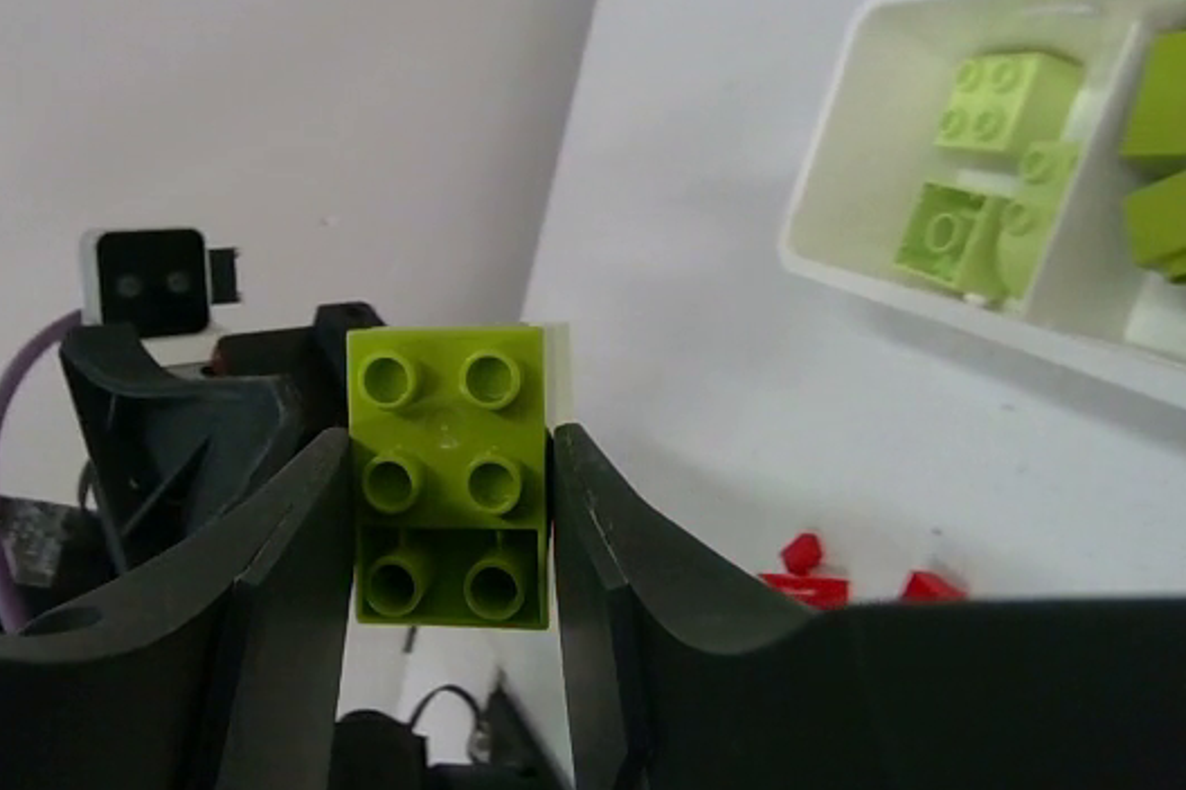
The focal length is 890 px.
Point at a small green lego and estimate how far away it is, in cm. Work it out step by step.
Position in the image: (1011, 97)
Endpoints: (1009, 52), (1009, 154)
Size in the image = 154 - 52 = 102 px
Physical size ~ 3.3 cm
Depth = focal length * physical size / size in the image = 890 * 3.3 / 102 = 28.8 cm
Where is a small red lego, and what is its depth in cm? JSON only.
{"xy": [802, 557], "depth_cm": 34.9}
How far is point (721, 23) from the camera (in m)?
0.515
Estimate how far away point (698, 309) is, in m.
0.474
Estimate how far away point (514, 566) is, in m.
0.138
